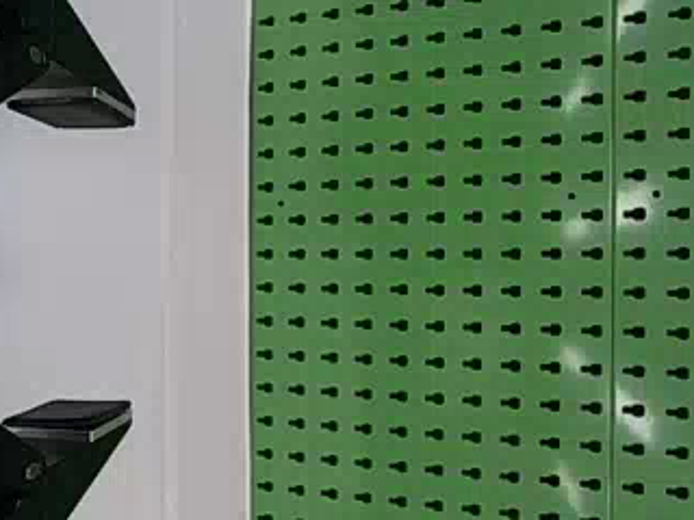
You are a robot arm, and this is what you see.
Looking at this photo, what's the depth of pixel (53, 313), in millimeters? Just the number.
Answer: 384
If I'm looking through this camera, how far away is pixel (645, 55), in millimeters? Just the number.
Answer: 591
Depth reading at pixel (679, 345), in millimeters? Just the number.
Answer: 575
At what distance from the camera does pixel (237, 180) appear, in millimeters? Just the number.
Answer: 671
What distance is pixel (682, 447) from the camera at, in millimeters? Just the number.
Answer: 574
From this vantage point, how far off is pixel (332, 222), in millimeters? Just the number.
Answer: 681
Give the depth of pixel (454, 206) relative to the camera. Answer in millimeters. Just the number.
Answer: 639
